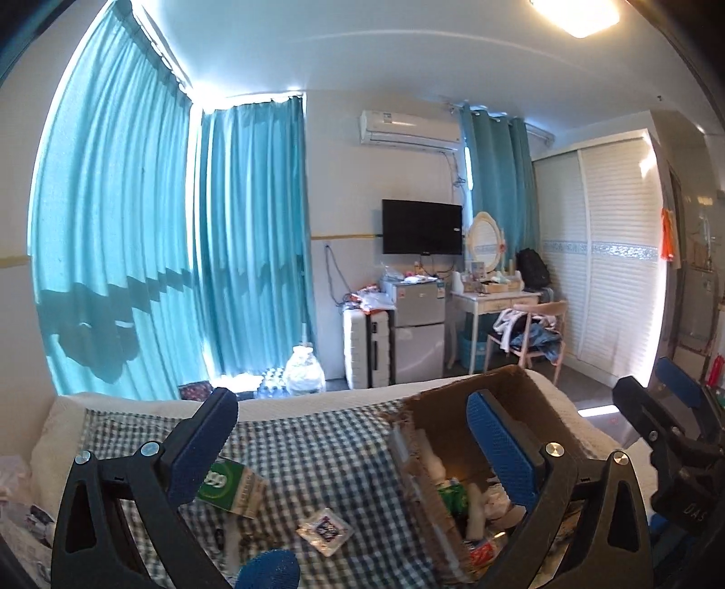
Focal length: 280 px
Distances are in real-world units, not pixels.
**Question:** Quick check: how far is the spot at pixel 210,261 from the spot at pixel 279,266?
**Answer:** Around 58 cm

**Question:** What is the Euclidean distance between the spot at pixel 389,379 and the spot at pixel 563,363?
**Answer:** Around 181 cm

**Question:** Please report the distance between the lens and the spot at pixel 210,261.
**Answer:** Around 203 cm

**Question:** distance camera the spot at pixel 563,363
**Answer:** Around 213 cm

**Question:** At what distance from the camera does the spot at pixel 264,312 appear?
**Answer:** Around 222 cm

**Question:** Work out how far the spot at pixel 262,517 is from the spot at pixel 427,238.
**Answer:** Around 221 cm

